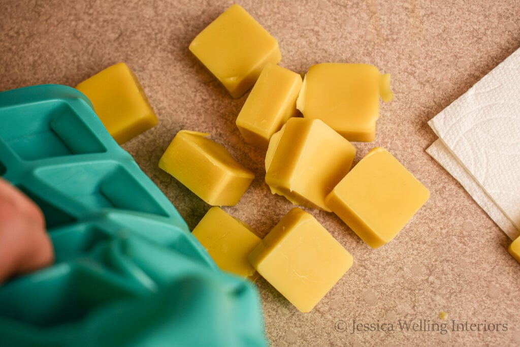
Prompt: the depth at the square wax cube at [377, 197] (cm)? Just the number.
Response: 23.3

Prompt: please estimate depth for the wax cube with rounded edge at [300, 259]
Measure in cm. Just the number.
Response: 23.3

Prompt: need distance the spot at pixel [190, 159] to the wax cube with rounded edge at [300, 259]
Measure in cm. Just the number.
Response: 5.6

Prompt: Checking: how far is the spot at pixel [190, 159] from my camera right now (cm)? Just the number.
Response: 23.5

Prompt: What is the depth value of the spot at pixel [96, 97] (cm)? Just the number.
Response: 24.1

